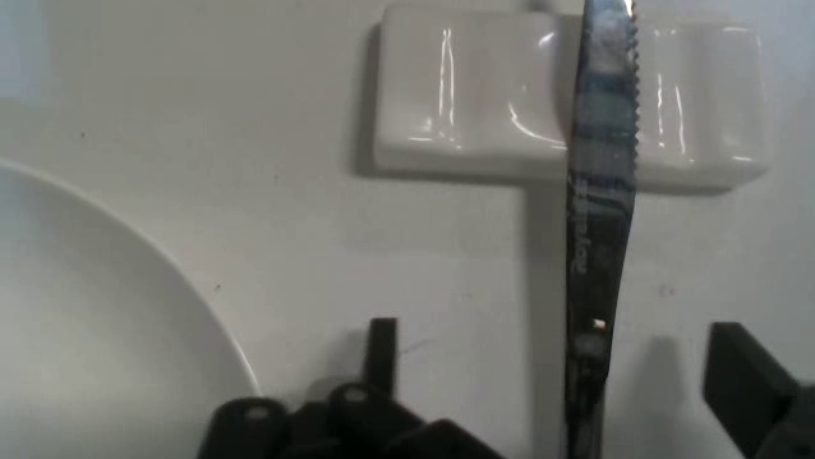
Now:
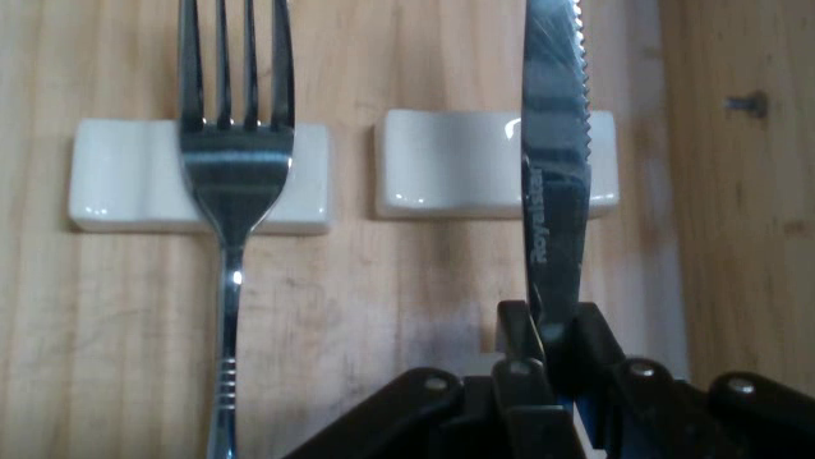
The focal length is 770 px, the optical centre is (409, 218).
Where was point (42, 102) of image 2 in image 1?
out of view
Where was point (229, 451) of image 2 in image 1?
out of view
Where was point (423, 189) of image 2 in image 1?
out of view
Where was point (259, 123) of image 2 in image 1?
out of view
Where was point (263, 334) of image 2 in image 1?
out of view
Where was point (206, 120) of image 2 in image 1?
out of view
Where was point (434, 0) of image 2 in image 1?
out of view
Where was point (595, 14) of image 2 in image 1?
out of view
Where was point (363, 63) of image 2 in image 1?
out of view
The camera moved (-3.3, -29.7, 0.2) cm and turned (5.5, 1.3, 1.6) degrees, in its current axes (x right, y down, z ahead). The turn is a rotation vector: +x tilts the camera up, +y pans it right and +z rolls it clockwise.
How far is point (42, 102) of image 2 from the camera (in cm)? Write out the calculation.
Same point in image 1: out of view, so can't triangulate
Depth: about 24.0 cm
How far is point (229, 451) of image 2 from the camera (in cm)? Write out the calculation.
Same point in image 1: out of view, so can't triangulate
Depth: about 21.2 cm
